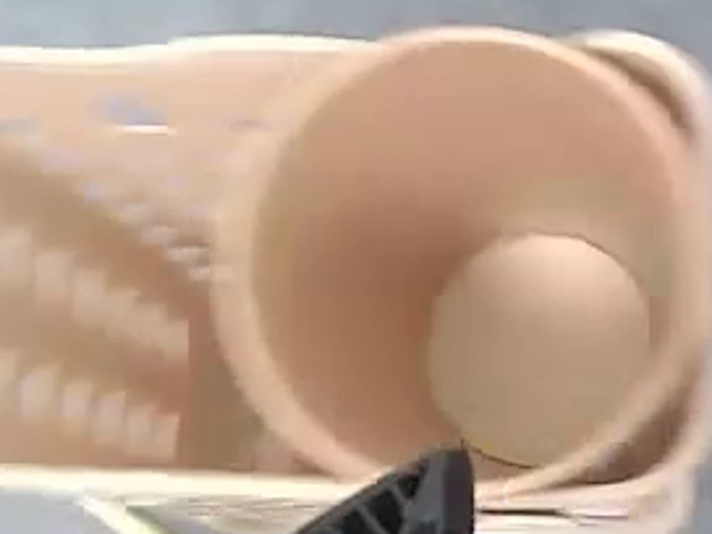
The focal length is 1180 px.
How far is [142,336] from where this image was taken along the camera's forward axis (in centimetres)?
31.7

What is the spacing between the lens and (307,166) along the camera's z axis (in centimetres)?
20.2

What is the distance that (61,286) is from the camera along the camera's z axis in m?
0.28

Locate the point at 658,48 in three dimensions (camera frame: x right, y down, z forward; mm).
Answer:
(48, -35, 184)

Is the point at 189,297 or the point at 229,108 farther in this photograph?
the point at 189,297

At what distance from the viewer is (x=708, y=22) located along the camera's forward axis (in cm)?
35.8

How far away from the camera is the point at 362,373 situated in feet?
0.74

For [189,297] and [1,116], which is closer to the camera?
[1,116]

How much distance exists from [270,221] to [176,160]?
0.07m

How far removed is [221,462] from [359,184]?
6.01 inches

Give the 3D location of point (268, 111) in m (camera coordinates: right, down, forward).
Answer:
(-0.016, -0.029, 0.230)

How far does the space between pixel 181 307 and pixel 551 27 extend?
0.14 metres

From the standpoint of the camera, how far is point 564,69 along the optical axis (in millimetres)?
184

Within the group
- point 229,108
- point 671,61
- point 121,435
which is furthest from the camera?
point 121,435

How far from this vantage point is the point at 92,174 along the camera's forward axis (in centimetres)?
26.9

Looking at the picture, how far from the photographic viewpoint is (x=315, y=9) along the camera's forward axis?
0.40 meters

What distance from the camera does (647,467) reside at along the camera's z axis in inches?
6.87

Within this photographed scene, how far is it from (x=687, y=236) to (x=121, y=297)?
0.17 meters

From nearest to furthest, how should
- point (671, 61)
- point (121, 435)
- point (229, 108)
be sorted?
point (671, 61)
point (229, 108)
point (121, 435)

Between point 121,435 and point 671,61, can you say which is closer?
point 671,61

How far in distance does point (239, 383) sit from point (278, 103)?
14.7 centimetres

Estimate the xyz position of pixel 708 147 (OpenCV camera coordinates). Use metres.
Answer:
(0.054, -0.019, 0.177)

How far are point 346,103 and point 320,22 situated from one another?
20.1 centimetres
